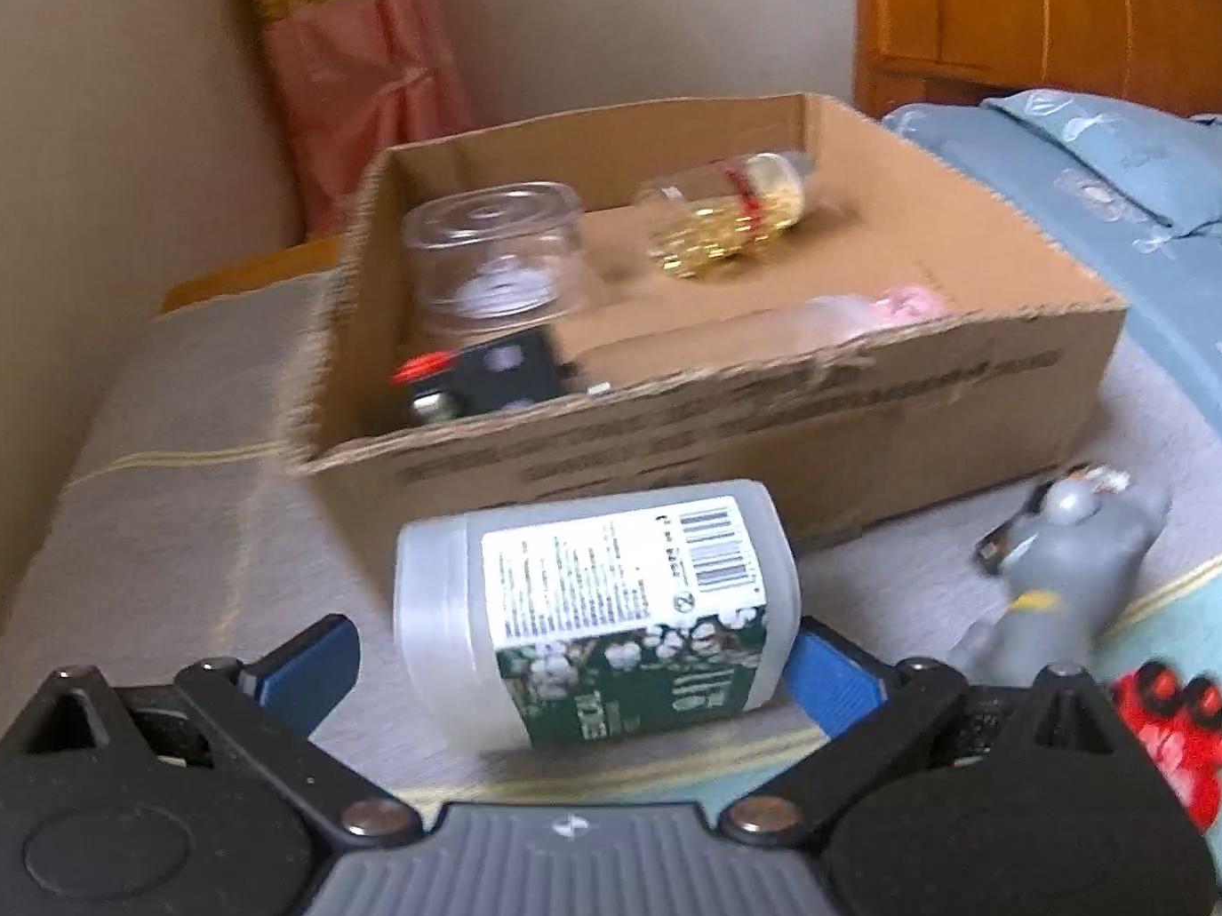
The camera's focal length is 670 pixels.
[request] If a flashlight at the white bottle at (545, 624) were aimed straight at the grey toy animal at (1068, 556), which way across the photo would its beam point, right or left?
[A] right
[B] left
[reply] [A] right
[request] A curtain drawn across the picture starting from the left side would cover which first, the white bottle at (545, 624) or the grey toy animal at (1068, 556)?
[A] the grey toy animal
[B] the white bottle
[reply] [B] the white bottle
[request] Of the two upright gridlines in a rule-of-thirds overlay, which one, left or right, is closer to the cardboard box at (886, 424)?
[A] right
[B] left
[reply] [A] right
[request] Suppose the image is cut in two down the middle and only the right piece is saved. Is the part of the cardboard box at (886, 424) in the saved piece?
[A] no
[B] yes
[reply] [B] yes
